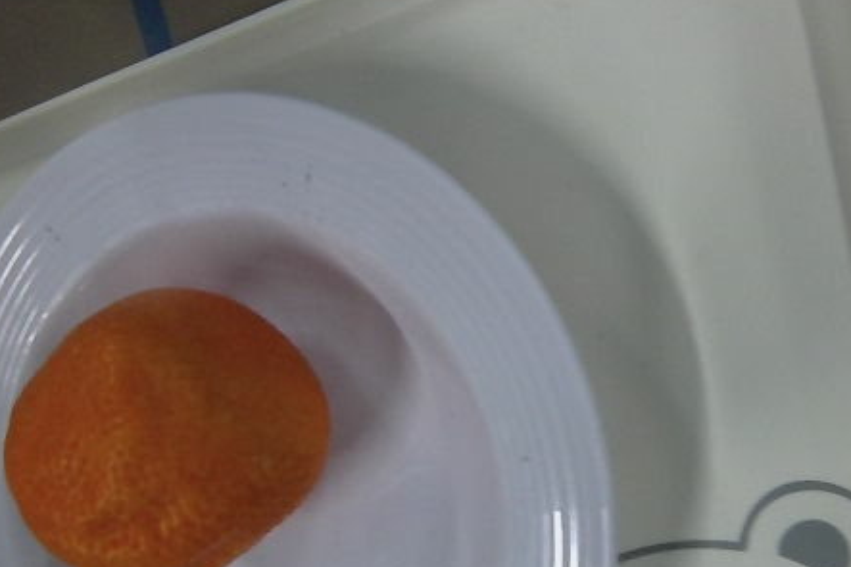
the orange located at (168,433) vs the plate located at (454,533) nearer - The orange
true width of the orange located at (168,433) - 7.5 cm
